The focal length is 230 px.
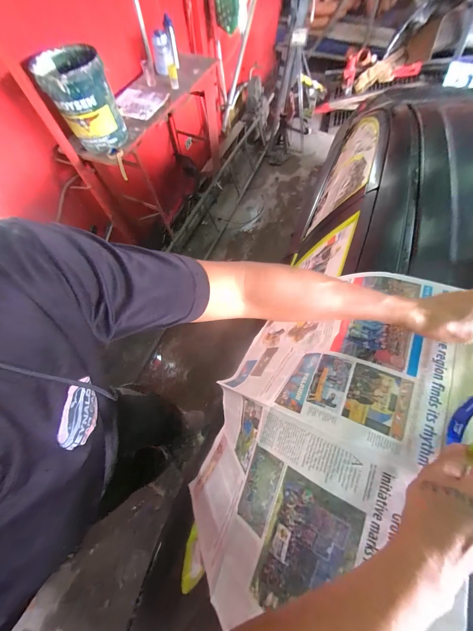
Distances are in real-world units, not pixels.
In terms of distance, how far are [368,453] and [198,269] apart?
0.35 m

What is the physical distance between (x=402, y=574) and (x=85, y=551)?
1.84 metres

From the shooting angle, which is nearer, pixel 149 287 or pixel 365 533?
pixel 149 287

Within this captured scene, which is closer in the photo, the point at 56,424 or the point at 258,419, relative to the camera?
the point at 56,424

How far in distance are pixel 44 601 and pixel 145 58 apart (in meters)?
3.03

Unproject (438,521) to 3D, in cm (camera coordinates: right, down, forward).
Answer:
(18.8, 19.3, 21.8)

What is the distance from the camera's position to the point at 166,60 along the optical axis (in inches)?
58.29

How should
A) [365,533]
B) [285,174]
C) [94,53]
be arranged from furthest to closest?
[285,174] → [94,53] → [365,533]

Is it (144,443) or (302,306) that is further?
(144,443)

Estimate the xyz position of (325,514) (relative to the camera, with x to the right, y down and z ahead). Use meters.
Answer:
(0.124, 0.278, 0.325)

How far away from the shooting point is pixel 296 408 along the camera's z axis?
0.41m

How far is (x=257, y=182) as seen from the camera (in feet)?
8.34

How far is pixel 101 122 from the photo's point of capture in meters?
1.13

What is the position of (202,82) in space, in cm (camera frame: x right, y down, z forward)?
(-28.1, -193.2, 193.2)

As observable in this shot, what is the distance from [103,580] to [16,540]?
1597 mm

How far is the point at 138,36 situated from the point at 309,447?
228.7 cm

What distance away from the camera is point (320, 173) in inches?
94.20

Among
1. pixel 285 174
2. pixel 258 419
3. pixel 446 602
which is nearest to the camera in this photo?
pixel 446 602

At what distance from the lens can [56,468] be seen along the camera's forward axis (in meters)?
0.24

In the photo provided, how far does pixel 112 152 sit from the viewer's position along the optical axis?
125.3cm

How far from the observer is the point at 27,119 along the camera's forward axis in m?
1.06

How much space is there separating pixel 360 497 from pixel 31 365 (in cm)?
42.0

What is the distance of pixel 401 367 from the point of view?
14.60 inches
